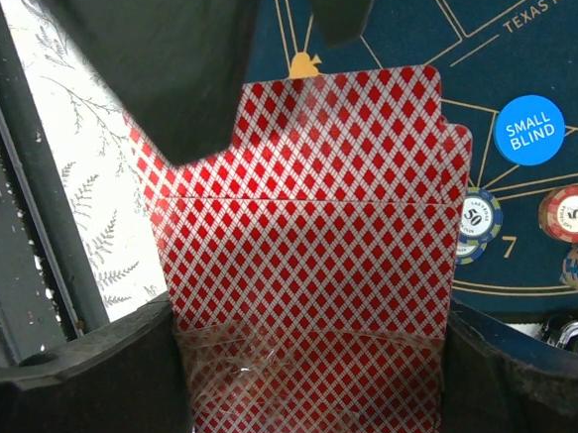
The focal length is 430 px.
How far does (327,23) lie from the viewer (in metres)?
0.134

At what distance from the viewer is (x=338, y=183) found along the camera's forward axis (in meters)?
0.088

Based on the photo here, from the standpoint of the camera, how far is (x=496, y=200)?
0.946 feet

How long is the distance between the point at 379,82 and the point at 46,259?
0.331 meters

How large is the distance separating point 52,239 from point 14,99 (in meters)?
0.108

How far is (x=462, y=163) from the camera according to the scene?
84 millimetres

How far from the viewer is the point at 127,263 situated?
33.2 cm

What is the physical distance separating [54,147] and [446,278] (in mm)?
325

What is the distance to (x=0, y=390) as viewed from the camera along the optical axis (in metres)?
0.033

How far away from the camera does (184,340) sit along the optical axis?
0.104 m

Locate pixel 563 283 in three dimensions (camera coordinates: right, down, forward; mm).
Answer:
(207, 51, 310)

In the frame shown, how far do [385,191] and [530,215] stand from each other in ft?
0.898

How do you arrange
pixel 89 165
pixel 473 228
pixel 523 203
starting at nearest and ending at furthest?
1. pixel 473 228
2. pixel 523 203
3. pixel 89 165

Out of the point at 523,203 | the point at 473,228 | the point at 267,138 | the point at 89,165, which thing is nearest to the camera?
the point at 267,138

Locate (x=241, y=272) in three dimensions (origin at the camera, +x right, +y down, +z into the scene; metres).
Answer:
(-0.011, 0.013, 0.096)

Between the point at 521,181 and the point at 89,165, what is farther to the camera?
the point at 89,165

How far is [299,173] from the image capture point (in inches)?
3.48

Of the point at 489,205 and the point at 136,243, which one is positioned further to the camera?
the point at 136,243

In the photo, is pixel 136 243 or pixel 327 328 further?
pixel 136 243

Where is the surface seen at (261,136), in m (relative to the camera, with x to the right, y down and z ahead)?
(-0.006, -0.016, 0.088)

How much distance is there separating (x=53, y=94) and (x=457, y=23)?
30.1 centimetres

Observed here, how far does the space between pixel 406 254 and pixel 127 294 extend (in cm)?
29.0

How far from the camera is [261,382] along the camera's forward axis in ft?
0.220
